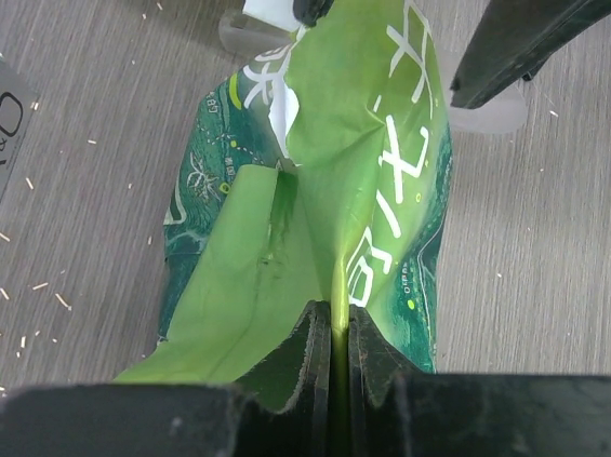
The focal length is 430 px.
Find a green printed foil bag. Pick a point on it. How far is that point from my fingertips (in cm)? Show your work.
Where the fingertips would meet: pixel (337, 313), depth: about 14.9 cm
Green printed foil bag: pixel (314, 184), depth: about 13.4 cm
Forward = object depth - fingertip depth = 13.4 - 14.9 = -1.5 cm
Right of the fingertips: about -0.7 cm
Down from the fingertips: about -4.3 cm
Total distance = sqrt(forward^2 + right^2 + down^2) = sqrt((-1.5)^2 + (-0.7)^2 + (-4.3)^2) = 4.6 cm
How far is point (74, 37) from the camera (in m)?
0.29
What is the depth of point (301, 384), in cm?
7.9
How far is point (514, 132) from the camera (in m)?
0.36
